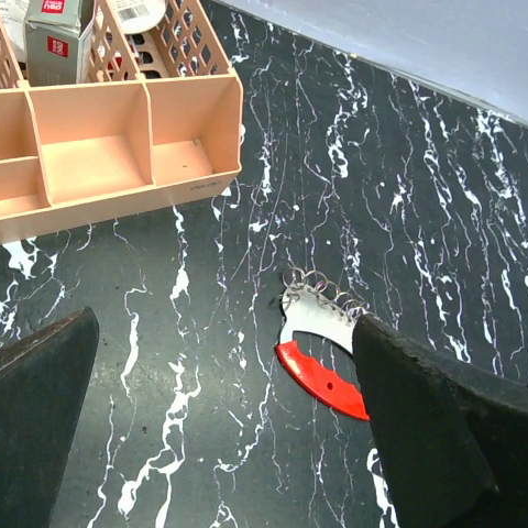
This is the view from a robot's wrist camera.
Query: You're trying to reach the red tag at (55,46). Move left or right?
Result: Left
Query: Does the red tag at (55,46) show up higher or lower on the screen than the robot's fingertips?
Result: Higher
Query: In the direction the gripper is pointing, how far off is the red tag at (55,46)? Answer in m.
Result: 0.197 m
